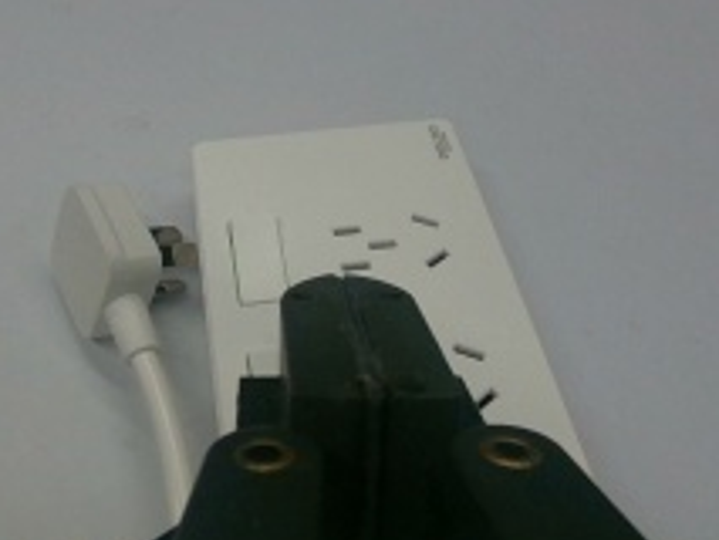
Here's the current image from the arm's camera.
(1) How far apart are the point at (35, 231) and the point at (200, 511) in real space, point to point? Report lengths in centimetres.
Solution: ~19.3 centimetres
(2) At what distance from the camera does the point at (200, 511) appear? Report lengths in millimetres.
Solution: I'd estimate 62 millimetres.
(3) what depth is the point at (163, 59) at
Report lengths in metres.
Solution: Estimated at 0.285 metres.
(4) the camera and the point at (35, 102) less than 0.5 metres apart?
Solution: yes
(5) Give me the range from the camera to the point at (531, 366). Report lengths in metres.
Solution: The depth is 0.191 metres.
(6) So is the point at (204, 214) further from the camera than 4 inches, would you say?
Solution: yes
